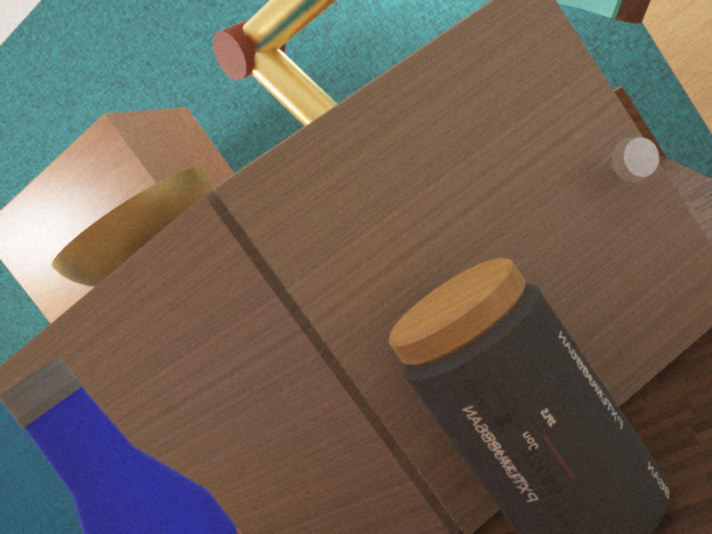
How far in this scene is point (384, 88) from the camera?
368 millimetres

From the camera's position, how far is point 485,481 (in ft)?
0.996

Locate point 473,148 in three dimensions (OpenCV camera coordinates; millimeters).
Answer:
(73, -73, 379)

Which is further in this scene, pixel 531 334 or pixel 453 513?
pixel 453 513

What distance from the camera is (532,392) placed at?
27.5 centimetres

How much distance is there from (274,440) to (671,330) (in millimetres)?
271

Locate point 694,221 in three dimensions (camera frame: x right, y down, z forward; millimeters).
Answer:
(226, -31, 408)

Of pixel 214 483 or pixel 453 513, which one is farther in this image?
pixel 214 483

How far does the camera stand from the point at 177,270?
38.1 cm

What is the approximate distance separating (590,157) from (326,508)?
0.944ft

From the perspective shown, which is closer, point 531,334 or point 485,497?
point 531,334

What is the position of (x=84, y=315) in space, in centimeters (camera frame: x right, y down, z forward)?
(-18.7, 3.4, 42.3)

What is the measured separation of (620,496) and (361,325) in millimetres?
160

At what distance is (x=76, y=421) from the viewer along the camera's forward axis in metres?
0.270

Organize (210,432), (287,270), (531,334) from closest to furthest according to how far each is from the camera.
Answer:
1. (531,334)
2. (287,270)
3. (210,432)

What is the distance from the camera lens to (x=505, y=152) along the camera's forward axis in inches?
15.08

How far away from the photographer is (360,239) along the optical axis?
1.194 feet

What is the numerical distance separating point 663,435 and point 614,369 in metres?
0.055

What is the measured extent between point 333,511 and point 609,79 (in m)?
2.560

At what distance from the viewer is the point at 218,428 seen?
41.7 cm

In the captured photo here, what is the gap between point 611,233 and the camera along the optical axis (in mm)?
396

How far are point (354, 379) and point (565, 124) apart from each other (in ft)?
0.687

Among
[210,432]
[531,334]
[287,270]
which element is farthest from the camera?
[210,432]
